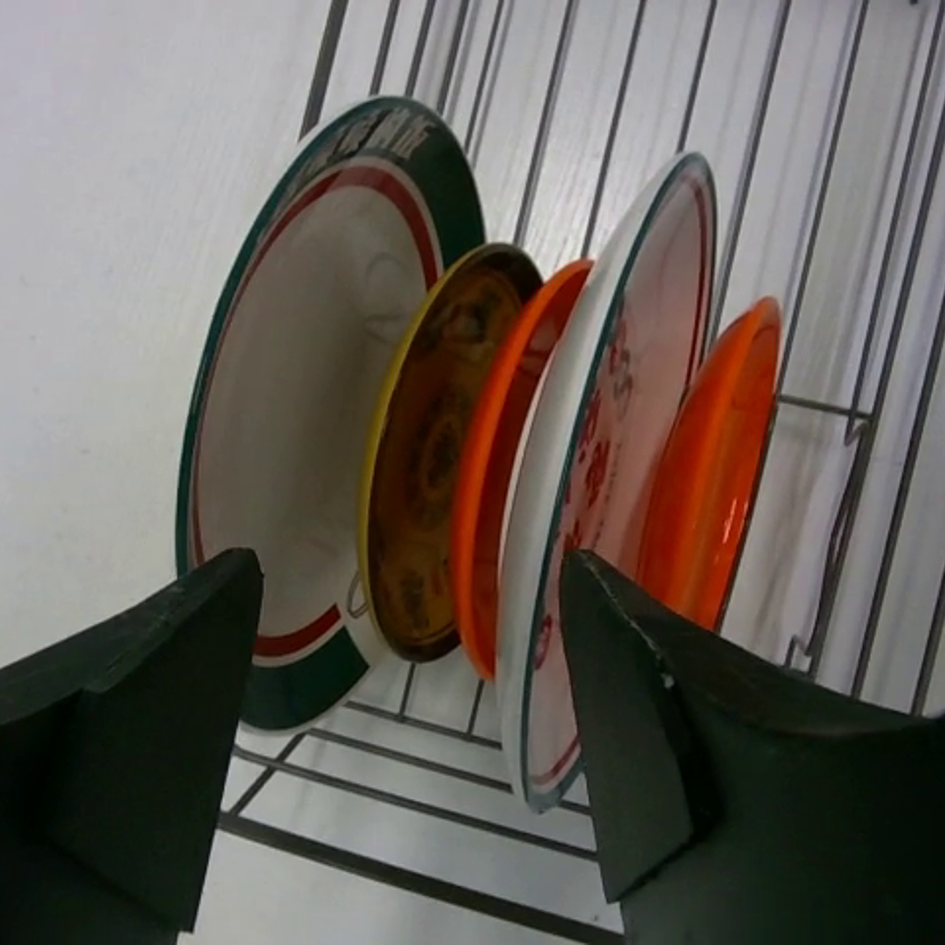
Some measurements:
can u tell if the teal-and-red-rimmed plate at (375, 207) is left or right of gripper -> Looks like left.
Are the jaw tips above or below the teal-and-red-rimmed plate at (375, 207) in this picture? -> In the picture, the jaw tips are below the teal-and-red-rimmed plate at (375, 207).
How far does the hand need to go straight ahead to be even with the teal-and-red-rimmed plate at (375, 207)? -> That'd be 13.6 centimetres.
